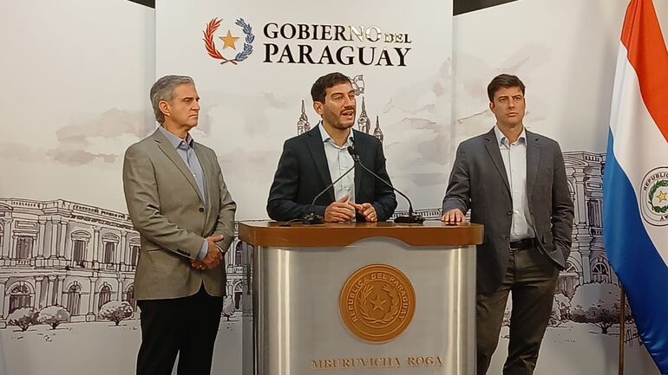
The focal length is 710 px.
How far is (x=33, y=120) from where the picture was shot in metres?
3.69

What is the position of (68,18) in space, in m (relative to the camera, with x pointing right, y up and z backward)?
(-1.39, 0.89, -3.73)

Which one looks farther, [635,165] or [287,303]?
[635,165]

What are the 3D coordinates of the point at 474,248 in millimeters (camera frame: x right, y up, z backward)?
(502, -216, -2535)

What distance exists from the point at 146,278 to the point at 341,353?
980mm

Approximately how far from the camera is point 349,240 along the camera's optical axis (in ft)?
7.78

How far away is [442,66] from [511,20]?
1.70ft

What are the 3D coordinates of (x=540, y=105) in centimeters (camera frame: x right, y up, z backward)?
(122, 49, -420)

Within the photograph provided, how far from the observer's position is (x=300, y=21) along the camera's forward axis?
4.05 m

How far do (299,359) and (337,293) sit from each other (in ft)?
0.84

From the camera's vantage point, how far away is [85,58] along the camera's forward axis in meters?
3.76

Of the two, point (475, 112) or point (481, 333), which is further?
point (475, 112)

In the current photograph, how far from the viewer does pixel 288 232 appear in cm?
235

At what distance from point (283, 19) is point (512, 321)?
206 centimetres

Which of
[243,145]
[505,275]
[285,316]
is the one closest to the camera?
[285,316]

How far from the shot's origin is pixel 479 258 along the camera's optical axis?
3357mm

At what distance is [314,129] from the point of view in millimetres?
3363

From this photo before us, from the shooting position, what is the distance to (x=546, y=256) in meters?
3.36

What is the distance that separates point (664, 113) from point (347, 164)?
1785 mm

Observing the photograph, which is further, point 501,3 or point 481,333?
point 501,3

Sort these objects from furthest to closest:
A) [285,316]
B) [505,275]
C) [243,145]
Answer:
[243,145] → [505,275] → [285,316]

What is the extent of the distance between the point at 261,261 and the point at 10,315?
1946 millimetres

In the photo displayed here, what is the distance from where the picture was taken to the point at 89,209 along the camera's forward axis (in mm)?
3783
